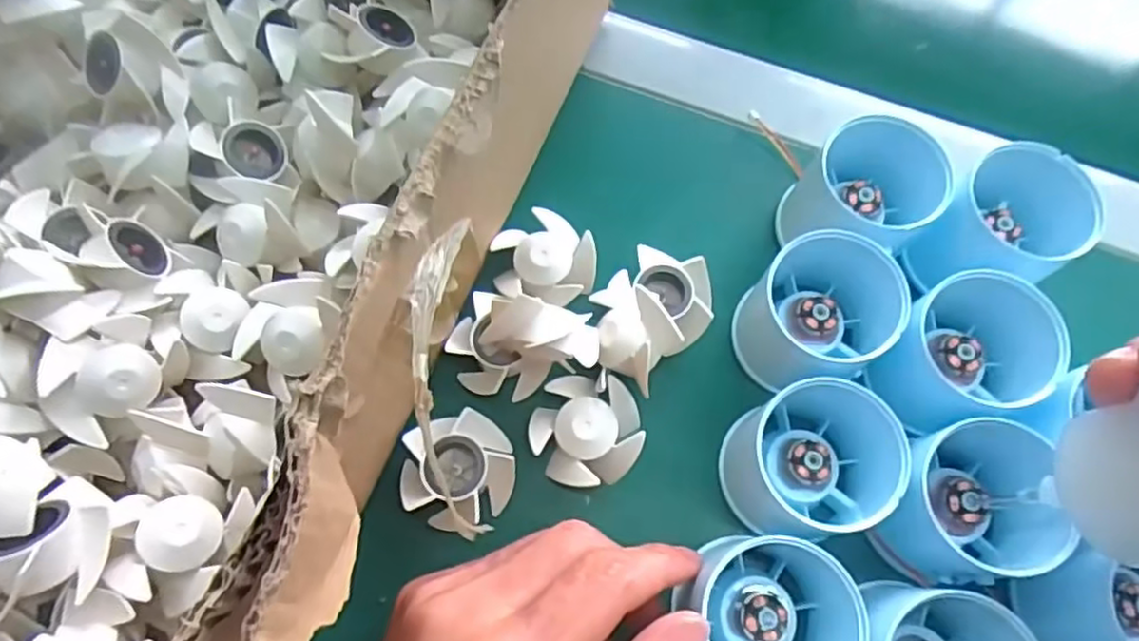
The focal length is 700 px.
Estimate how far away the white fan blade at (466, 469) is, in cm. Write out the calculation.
Edge pixels: (458, 415), (457, 531)
Actual size ≈ 4.5 cm
Size in pixels = √((458 - 457)² + (531 - 415)²) = 116 px
Distance from the camera = focal length · actual size / size in pixels = 700 · 4.5 / 116 = 27.2 cm
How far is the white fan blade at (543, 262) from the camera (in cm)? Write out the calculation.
Edge pixels: (489, 249), (595, 249)
Actual size ≈ 4.5 cm
Size in pixels = 595 - 489 = 106 px
Distance from the camera = focal length · actual size / size in pixels = 700 · 4.5 / 106 = 29.7 cm
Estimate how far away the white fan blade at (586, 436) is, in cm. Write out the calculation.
Edge pixels: (527, 432), (645, 432)
Actual size ≈ 4.7 cm
Size in pixels = 645 - 527 = 118 px
Distance from the camera = focal length · actual size / size in pixels = 700 · 4.7 / 118 = 27.9 cm
